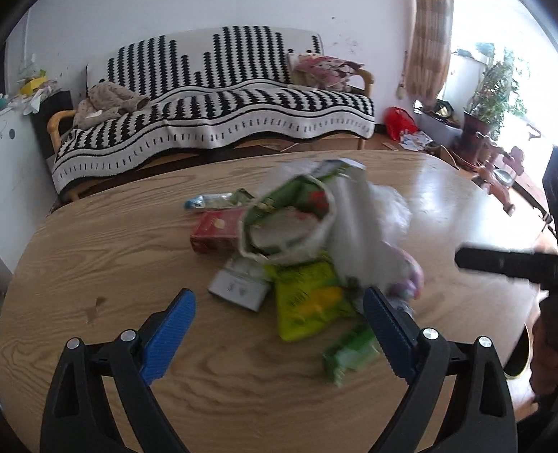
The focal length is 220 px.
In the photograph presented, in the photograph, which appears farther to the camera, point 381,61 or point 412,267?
point 381,61

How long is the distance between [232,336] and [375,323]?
140mm

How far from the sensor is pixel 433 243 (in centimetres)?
27.8

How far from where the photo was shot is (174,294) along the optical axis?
0.211 m

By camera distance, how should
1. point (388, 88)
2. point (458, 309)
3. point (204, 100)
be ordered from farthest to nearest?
point (388, 88) → point (204, 100) → point (458, 309)

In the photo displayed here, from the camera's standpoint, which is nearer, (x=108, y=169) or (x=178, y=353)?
(x=178, y=353)

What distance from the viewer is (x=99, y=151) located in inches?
24.97

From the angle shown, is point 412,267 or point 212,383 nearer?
point 212,383

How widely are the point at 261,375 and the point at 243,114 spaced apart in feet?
2.880

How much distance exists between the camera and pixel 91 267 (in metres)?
0.222

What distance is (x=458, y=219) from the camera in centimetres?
32.7

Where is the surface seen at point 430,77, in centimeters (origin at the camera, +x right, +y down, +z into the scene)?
(153.0, -151.2, 145.0)

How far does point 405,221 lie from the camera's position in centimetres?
19.6

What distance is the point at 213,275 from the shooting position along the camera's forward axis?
0.233 metres

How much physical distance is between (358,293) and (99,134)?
40.64 inches

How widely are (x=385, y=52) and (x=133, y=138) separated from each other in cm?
220.6

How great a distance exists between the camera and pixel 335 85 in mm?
1019

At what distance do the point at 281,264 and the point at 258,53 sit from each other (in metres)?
1.431

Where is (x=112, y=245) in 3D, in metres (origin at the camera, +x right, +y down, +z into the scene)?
(-0.242, 0.026, 0.255)

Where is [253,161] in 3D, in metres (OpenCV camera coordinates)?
(-0.051, -0.132, 0.431)

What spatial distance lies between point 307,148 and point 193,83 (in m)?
0.777

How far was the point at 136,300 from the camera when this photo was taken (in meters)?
0.199

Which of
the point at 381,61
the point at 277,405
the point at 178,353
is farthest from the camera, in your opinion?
the point at 381,61
